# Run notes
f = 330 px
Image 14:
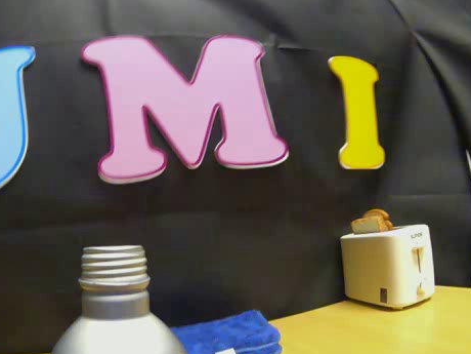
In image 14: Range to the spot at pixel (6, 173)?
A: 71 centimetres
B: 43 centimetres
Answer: B
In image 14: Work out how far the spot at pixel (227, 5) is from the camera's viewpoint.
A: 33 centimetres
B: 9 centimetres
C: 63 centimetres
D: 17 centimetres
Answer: C
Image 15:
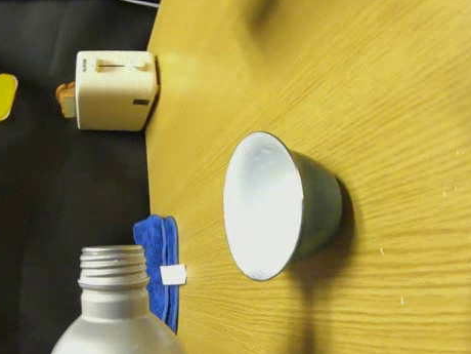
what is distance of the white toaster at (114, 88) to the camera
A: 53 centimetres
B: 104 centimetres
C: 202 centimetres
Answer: A
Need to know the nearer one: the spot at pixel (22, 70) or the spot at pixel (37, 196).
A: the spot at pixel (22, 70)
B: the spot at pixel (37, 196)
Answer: B
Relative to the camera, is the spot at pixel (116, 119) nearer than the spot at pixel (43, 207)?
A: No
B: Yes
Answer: A
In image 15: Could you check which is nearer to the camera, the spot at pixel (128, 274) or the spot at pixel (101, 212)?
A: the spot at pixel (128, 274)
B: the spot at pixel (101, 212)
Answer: A
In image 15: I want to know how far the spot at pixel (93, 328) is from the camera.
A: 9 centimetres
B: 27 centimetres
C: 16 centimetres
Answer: A
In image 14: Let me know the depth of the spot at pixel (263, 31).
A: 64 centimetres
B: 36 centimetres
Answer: A
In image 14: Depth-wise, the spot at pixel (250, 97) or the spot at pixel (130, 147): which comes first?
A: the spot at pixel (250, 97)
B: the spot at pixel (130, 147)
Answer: B
